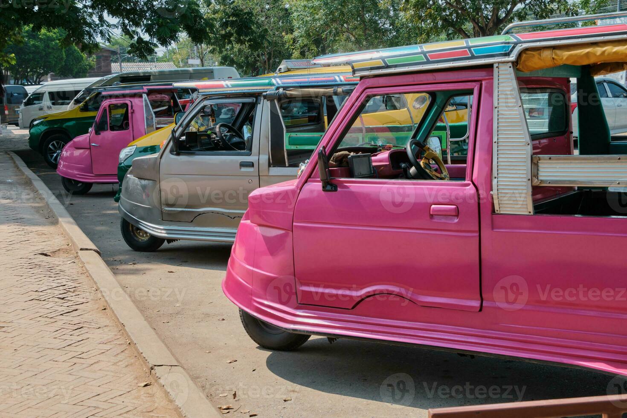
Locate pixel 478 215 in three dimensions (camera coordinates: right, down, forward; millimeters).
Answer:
(924, 35, 3574)

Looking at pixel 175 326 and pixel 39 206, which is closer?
pixel 175 326

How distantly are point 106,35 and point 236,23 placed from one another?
739 centimetres

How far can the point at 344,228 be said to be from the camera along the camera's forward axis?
4.00 metres

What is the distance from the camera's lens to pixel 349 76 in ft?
21.9

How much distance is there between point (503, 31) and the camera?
12.9 ft

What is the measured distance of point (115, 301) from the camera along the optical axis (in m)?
5.70

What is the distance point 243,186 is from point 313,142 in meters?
0.93

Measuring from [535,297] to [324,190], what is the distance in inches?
56.6

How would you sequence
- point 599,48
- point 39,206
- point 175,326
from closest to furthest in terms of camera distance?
point 599,48 → point 175,326 → point 39,206

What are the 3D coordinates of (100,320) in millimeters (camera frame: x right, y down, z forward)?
(-1820, 955, 5453)

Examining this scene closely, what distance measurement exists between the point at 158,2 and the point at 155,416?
17518 mm

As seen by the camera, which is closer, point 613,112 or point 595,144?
point 595,144

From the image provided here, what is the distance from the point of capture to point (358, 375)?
443cm

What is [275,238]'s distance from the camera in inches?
170

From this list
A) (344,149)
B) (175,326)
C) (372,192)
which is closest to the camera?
(372,192)

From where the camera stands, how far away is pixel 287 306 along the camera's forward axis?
14.0ft

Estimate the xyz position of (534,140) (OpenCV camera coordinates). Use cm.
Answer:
(150, -47, 434)

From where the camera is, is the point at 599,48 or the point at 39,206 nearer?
the point at 599,48

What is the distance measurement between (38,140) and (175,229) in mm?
11599

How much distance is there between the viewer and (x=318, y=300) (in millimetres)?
4145

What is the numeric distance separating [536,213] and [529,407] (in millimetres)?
1999

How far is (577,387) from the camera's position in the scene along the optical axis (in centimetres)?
406
